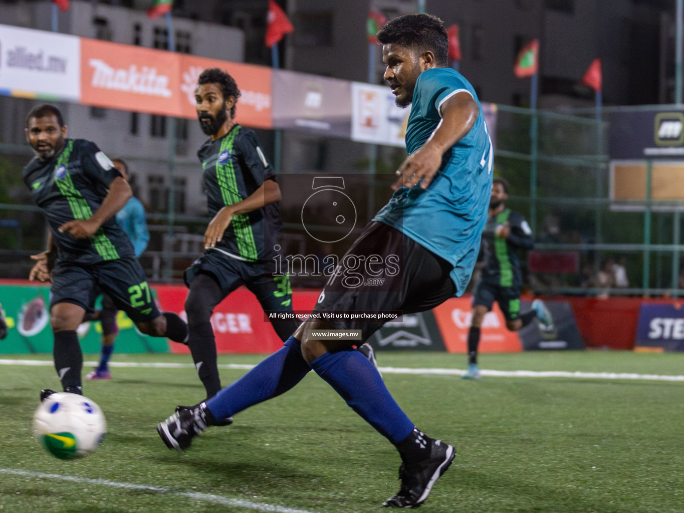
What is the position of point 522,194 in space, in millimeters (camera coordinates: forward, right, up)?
(23100, 4185, 1432)

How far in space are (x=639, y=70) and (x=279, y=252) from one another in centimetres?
5145

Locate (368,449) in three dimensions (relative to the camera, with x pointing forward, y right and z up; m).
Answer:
(5.11, 0.13, -0.99)

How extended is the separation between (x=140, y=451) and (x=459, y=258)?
1996 millimetres

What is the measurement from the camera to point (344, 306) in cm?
363

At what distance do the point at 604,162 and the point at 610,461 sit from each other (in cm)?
1943

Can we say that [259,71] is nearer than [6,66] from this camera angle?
No

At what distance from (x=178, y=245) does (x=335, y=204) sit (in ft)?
15.7

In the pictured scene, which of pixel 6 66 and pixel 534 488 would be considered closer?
pixel 534 488

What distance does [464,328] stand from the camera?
16675 mm

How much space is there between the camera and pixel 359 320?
3632 millimetres

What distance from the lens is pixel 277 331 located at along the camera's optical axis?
5716mm

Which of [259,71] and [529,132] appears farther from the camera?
[529,132]

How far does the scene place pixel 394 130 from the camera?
20307 mm

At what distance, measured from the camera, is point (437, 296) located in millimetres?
3871

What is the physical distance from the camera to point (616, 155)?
2309 centimetres

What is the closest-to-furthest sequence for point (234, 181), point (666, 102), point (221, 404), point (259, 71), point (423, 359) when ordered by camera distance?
1. point (221, 404)
2. point (234, 181)
3. point (423, 359)
4. point (259, 71)
5. point (666, 102)

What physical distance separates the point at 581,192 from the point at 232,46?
32.3 metres

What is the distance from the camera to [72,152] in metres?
5.73

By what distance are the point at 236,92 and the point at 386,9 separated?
156 feet

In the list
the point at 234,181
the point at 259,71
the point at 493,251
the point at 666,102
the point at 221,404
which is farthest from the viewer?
the point at 666,102

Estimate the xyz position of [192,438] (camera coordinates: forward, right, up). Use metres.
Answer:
(3.98, -0.60, -0.73)

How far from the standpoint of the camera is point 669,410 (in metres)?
7.44
